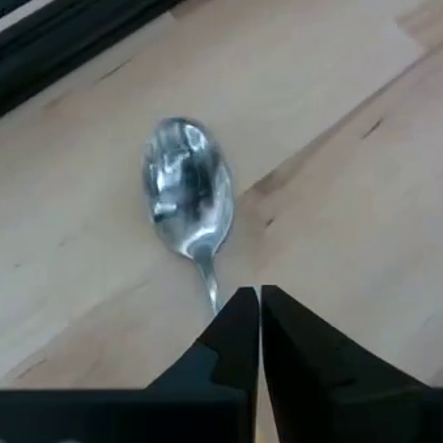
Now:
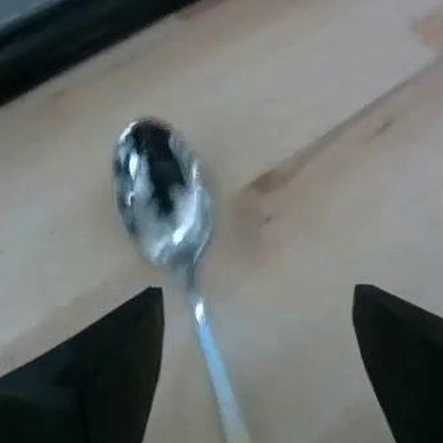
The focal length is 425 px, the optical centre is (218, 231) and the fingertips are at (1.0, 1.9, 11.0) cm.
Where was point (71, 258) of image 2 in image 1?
[92, 262]
